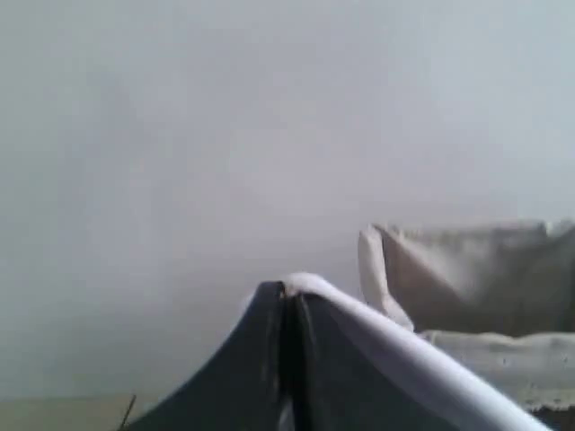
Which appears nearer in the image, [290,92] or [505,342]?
[505,342]

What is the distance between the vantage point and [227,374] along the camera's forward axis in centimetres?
7.3

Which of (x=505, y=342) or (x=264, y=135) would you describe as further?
(x=264, y=135)

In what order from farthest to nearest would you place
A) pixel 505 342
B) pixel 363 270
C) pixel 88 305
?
pixel 88 305, pixel 363 270, pixel 505 342

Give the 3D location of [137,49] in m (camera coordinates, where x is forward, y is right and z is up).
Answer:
(0.598, -0.199, 0.196)

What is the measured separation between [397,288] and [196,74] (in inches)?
15.65

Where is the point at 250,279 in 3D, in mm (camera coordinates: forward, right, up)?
(745, -60, -142)

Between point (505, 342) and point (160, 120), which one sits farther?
point (160, 120)

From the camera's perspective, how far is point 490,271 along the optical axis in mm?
578

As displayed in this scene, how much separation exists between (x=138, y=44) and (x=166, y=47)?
37 millimetres

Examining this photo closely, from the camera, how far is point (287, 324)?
100 millimetres

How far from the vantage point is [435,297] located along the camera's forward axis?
58.5 centimetres

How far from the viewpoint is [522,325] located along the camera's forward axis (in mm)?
590

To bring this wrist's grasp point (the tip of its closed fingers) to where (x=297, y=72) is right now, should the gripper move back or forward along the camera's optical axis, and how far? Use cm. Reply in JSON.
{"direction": "forward", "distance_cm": 48.2}

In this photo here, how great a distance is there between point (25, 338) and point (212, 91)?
1.871 ft

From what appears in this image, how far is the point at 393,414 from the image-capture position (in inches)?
2.45

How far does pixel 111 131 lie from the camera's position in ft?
2.110

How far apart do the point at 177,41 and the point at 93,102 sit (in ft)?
0.493

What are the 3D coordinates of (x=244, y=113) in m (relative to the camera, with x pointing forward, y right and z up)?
(0.628, -0.058, 0.116)

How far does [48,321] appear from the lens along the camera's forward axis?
0.784m

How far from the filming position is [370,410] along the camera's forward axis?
63 mm

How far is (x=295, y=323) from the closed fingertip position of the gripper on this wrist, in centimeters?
2.4

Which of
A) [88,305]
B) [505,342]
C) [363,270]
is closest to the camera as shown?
[505,342]

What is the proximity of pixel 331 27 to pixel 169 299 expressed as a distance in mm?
511

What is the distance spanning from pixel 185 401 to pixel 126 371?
868 mm

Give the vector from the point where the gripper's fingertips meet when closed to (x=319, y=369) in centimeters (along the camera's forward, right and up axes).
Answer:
(-4.4, 0.4, 0.2)

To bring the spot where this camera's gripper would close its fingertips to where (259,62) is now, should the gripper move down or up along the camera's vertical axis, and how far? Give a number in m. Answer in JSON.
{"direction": "up", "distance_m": 0.212}
